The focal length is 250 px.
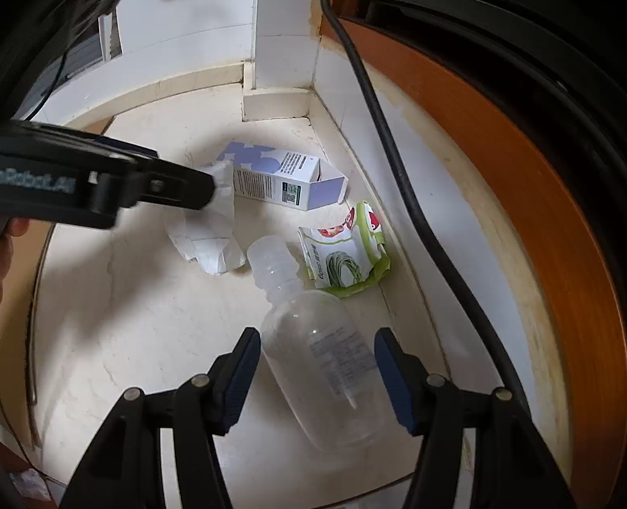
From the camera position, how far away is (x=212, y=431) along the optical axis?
5.8 centimetres

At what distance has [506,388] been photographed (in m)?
0.06

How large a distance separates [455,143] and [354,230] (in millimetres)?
110

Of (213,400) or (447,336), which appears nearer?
(213,400)

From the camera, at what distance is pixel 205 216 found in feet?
0.43

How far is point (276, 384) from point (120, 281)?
0.15 meters

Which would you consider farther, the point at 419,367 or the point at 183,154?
the point at 183,154

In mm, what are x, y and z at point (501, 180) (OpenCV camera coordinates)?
(68, -28, 68)

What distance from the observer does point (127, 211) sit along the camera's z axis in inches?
7.52

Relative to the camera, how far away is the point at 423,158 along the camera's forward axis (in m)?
0.11

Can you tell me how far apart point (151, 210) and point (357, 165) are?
0.19 m

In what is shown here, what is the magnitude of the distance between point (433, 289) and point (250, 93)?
28.6 cm

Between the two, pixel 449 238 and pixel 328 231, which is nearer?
pixel 449 238

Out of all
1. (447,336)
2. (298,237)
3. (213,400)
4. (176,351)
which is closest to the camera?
(213,400)

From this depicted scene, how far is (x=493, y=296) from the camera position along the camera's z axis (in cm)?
7.9

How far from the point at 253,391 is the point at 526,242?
0.16 meters

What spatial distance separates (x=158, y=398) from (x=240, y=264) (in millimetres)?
110

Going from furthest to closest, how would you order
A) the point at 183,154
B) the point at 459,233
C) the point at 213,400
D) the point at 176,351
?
1. the point at 183,154
2. the point at 176,351
3. the point at 459,233
4. the point at 213,400

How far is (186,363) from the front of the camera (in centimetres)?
13.8

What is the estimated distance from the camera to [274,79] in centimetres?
24.5

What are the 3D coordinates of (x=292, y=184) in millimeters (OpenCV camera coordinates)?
(-16, -54, 185)

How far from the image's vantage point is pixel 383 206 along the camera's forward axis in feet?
0.55

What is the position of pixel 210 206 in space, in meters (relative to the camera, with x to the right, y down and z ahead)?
(-0.057, -0.027, 0.128)
